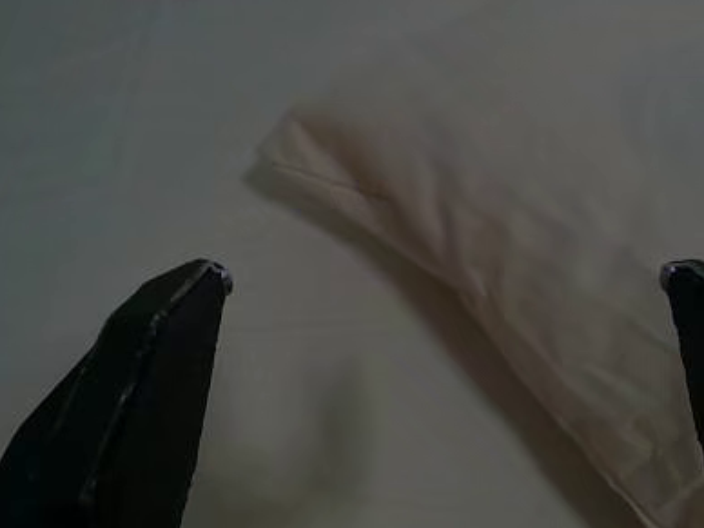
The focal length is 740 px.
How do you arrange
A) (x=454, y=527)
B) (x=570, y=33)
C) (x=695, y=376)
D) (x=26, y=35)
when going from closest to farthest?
(x=695, y=376) < (x=570, y=33) < (x=454, y=527) < (x=26, y=35)

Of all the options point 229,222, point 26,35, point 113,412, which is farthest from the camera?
point 26,35

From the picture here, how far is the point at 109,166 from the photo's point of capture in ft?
1.419

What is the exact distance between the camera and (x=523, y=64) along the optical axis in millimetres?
259

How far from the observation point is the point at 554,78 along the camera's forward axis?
0.826 feet

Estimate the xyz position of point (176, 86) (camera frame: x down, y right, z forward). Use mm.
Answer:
(-110, -108, 454)

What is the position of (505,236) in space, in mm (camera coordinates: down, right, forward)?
(-10, 53, 252)

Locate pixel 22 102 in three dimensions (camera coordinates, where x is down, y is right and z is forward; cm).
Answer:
(-10.2, -20.8, 46.8)

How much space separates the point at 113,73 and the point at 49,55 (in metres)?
0.053

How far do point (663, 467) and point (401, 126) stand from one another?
150mm

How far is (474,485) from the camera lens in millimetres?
315

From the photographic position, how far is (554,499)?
1.001 feet

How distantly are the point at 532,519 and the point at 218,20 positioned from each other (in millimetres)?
353

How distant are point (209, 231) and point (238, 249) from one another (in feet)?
0.072

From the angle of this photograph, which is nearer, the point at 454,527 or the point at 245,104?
the point at 454,527

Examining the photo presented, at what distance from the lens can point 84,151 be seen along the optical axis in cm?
44.1

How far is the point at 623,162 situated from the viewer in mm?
231

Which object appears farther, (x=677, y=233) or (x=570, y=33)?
(x=570, y=33)

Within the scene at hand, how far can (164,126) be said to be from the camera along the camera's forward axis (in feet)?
1.443

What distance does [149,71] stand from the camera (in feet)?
1.520

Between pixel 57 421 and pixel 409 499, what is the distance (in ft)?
0.863

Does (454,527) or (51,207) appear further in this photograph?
(51,207)

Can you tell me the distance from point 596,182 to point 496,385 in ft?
0.413
